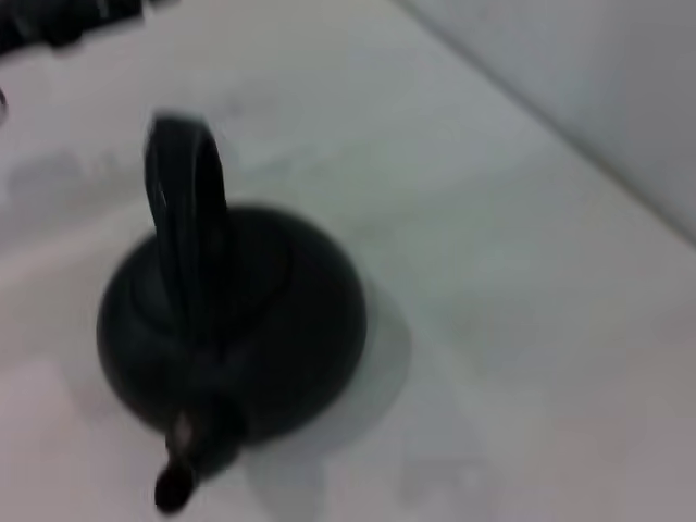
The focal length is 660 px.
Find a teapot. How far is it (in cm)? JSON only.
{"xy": [234, 326], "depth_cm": 27.9}
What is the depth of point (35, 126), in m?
0.54
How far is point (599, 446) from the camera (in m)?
0.30
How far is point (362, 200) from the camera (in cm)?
43.0
